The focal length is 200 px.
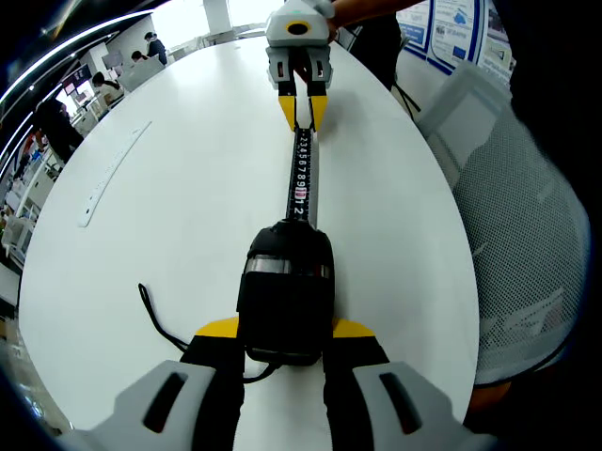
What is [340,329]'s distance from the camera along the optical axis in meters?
0.091

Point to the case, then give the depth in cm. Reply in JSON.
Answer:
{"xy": [287, 282], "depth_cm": 8.1}

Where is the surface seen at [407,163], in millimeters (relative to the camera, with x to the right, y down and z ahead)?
(154, -90, 229)

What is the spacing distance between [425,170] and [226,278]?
27.9 centimetres

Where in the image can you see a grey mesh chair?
[527,236]

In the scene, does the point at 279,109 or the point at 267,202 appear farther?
the point at 279,109

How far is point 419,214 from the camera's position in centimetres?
19.0

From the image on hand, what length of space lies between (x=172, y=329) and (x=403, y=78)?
3.143 m

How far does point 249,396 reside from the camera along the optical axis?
0.377 ft

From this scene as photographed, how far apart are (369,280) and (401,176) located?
0.466 feet

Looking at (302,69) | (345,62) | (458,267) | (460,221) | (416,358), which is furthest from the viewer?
(345,62)

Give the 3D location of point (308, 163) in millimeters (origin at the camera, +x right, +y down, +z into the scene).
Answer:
(16, -71, 209)

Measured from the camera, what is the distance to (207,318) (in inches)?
5.79

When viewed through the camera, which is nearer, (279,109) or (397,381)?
(397,381)

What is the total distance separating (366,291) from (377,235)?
5.7cm

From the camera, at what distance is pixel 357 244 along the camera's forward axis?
0.580 ft

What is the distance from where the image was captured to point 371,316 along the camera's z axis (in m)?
0.146

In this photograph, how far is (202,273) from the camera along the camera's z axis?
0.546ft

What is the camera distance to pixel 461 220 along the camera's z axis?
0.186 m
